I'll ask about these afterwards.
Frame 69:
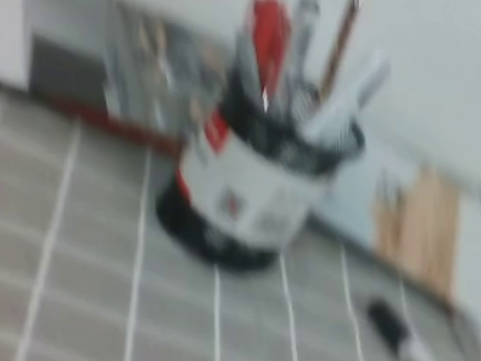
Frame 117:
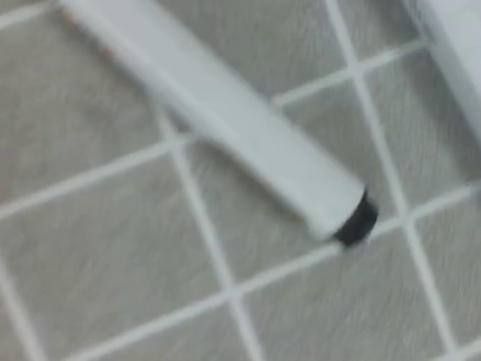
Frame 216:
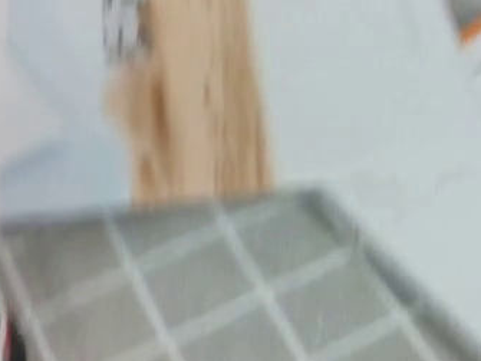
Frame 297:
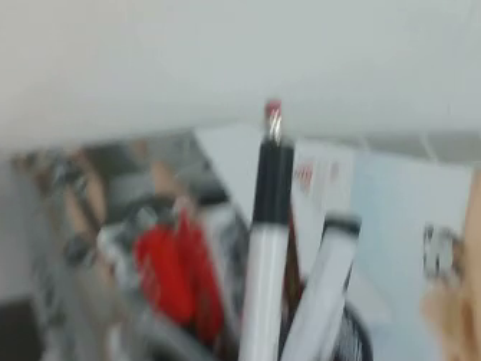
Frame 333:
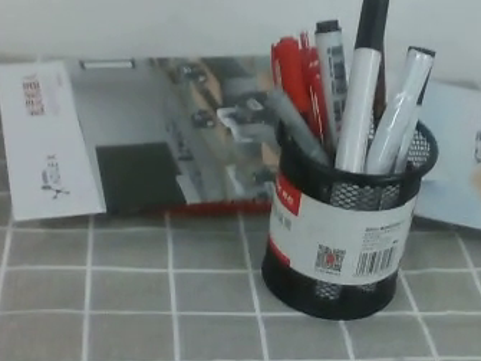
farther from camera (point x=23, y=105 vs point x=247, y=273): point x=23, y=105
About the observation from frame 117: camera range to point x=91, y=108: 20.4 cm
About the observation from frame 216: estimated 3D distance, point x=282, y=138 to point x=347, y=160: 3.4 cm
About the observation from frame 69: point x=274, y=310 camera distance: 50.2 cm
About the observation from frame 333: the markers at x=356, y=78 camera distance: 48.0 cm
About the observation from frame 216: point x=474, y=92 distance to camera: 44.5 cm
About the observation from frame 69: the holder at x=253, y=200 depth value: 48.4 cm
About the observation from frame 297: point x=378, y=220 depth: 55.7 cm
